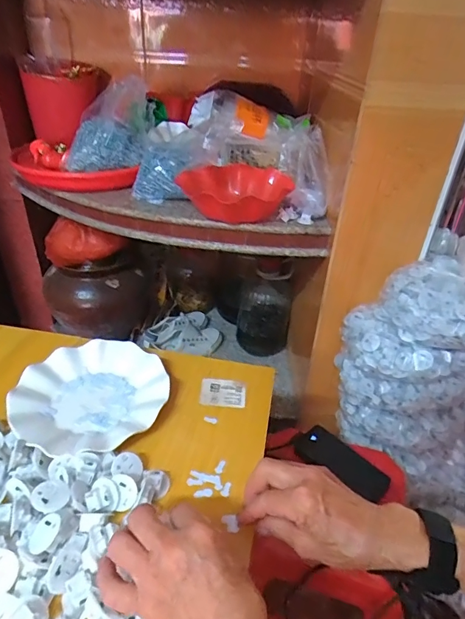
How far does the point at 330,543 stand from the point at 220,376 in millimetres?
274

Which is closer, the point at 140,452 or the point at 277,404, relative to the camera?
the point at 140,452

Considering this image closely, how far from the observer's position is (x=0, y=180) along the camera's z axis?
3.629 feet

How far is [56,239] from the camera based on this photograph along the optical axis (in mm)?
1110

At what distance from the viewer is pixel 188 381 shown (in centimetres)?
56.2

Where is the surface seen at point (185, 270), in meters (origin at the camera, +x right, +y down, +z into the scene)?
(-0.163, -0.135, 1.426)

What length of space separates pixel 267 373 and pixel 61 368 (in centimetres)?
28.0

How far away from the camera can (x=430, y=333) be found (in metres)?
0.667

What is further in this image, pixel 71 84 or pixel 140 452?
pixel 71 84

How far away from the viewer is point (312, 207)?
82.7cm

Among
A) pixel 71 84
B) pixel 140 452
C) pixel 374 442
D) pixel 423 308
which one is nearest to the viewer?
pixel 140 452

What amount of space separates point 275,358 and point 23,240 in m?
0.833

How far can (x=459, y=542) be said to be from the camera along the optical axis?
335mm

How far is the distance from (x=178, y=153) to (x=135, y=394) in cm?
60.1

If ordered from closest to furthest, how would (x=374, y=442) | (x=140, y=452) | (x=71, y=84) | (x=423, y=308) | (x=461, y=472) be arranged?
(x=140, y=452)
(x=423, y=308)
(x=374, y=442)
(x=461, y=472)
(x=71, y=84)

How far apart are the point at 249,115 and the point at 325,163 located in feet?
0.754

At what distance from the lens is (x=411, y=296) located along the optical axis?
689 mm

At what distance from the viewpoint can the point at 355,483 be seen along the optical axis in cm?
71.0

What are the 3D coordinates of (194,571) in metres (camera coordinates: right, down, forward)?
(-0.026, 0.180, 0.283)

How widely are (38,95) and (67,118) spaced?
0.085 m

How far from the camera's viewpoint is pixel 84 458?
0.424 m

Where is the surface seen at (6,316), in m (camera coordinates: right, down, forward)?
(-0.726, 0.022, 1.326)

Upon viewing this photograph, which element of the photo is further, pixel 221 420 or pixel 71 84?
pixel 71 84
